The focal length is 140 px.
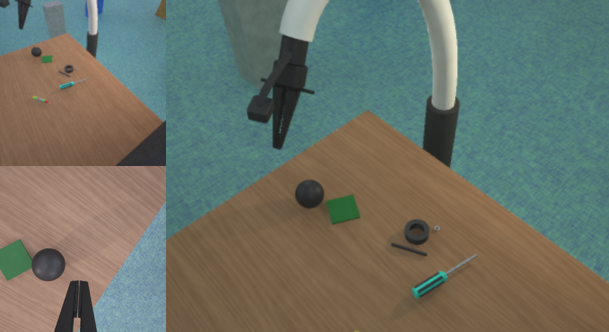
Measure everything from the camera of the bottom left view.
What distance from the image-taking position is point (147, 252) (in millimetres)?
1239

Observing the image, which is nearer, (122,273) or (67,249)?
(67,249)

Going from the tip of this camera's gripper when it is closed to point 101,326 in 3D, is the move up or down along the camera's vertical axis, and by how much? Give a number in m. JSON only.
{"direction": "down", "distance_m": 0.648}

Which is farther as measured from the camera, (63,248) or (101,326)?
(101,326)

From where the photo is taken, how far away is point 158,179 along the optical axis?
0.325 metres

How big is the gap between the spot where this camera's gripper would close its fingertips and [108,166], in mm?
283

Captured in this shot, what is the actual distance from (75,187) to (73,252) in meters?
0.140

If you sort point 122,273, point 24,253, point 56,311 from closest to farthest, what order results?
point 24,253
point 56,311
point 122,273

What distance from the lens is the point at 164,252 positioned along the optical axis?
4.132ft

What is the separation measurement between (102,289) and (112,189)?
22.8 cm

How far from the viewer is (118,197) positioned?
0.317 m

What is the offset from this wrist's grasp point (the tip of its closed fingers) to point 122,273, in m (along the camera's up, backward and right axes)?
(-0.179, -1.090, 0.350)

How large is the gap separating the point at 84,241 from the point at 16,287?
17.7cm

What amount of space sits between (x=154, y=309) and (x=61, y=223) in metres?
1.346

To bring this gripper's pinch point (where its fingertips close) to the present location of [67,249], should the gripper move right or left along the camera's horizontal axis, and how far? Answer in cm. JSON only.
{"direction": "left", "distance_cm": 3.0}

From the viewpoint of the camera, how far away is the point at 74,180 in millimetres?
303

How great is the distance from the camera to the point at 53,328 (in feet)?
1.049

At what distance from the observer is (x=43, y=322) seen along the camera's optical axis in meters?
0.316

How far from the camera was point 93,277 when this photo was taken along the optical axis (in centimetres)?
32.3

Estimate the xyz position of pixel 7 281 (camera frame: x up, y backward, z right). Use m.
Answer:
(-0.071, -0.301, -0.161)

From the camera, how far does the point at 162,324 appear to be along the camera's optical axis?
130.6cm

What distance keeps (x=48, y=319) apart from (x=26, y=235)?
0.192 meters

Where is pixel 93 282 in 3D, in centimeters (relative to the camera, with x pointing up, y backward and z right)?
(-7.7, -32.3, 2.3)

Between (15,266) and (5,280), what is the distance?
0.038 m

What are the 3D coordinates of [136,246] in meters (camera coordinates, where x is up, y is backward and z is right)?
(0.022, -1.224, 0.467)

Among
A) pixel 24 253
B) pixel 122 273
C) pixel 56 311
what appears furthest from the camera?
pixel 122 273
